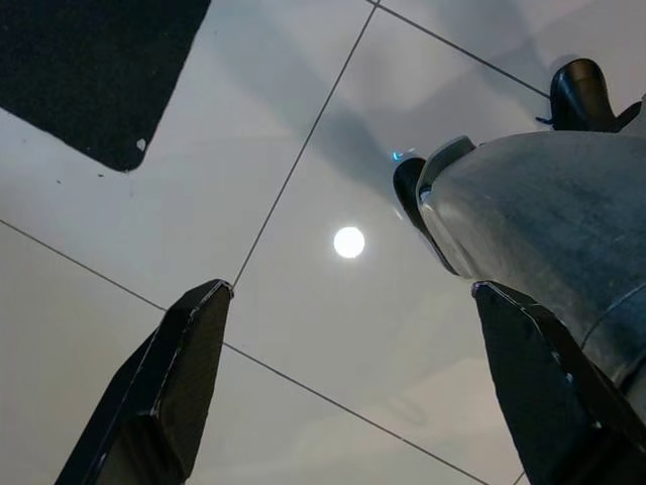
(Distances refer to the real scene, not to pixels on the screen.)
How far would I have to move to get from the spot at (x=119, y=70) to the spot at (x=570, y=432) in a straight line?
74.2 centimeters
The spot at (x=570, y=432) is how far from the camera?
7.0 centimeters
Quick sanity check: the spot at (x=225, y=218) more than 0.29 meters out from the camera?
yes
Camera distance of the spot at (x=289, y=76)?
61.7 centimeters
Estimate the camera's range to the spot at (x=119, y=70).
64.1 centimeters
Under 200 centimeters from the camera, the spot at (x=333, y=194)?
yes
